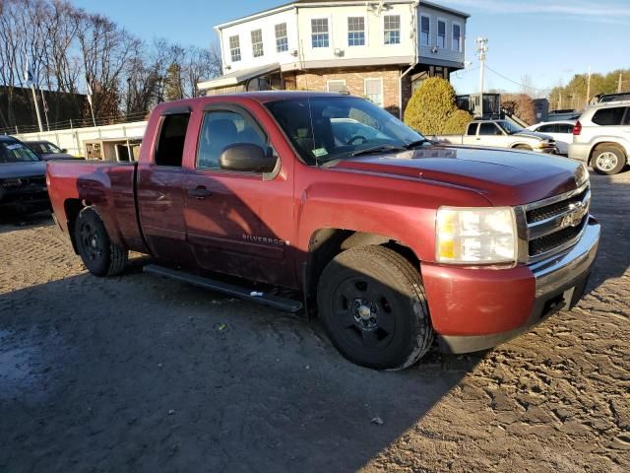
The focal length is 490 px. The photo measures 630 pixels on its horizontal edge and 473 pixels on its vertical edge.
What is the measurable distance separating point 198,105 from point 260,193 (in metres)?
1.19

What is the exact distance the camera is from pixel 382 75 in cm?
2841

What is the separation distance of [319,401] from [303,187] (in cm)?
140

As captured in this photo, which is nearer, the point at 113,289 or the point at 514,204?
the point at 514,204

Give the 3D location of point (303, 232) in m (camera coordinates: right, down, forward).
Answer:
(-0.08, -0.03, 3.44)

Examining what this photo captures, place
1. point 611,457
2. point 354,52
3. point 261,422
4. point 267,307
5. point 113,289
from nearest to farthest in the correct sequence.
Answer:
point 611,457, point 261,422, point 267,307, point 113,289, point 354,52

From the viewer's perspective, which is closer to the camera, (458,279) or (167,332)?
(458,279)

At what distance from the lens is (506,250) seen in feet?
8.98

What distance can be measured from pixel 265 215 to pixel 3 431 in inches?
82.8

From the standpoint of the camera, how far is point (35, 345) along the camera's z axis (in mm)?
4074

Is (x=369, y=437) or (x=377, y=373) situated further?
(x=377, y=373)

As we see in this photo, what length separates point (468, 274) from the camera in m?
2.73

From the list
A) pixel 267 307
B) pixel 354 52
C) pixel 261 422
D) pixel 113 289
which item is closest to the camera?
pixel 261 422

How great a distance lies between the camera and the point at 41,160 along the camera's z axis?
11172mm

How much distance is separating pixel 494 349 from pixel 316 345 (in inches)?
51.0

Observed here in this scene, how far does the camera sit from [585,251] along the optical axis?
3256mm

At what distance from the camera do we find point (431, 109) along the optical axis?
22.1 metres

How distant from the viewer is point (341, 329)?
3406 millimetres

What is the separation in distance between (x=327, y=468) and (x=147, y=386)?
57.8 inches

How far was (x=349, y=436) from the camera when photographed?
266 cm

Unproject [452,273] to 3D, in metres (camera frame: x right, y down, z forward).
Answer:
(0.77, 0.21, 2.76)

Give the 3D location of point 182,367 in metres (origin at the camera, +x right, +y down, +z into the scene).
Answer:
(-0.95, 0.93, 3.54)

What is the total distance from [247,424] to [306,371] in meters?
0.66
